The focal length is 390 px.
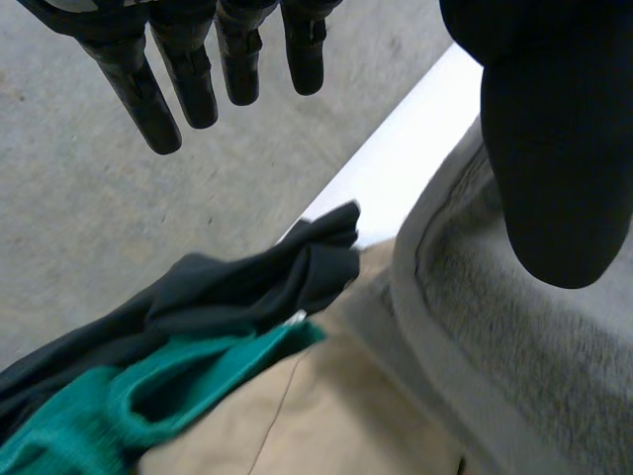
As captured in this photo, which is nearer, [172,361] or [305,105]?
[172,361]

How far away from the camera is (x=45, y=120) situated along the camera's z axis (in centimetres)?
49.5

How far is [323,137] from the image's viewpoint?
2.064ft

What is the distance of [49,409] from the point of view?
22.5cm

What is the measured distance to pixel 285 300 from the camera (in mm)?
285

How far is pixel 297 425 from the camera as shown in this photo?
17.2 centimetres

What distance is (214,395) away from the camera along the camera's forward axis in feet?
0.62

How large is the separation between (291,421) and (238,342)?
0.10m

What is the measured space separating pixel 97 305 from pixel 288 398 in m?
0.48

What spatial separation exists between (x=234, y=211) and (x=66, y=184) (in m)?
0.23

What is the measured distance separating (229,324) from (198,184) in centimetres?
34.4

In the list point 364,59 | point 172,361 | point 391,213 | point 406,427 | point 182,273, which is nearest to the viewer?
point 406,427

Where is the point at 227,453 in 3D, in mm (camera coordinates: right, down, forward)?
(-39, 92, 166)

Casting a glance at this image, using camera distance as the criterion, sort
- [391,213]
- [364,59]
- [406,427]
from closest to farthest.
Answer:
[406,427] < [391,213] < [364,59]

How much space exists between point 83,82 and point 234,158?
21.6 cm

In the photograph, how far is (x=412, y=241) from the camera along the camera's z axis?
15.0 centimetres

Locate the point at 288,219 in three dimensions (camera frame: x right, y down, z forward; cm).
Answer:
(-4.7, -3.5, 62.8)

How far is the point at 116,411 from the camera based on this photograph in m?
0.18

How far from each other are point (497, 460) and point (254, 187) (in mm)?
519

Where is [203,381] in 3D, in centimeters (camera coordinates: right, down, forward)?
(-6.8, 8.3, 22.9)

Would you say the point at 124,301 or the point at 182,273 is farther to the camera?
the point at 124,301

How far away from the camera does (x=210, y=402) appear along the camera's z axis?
0.19m

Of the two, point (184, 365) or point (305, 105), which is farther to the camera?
point (305, 105)
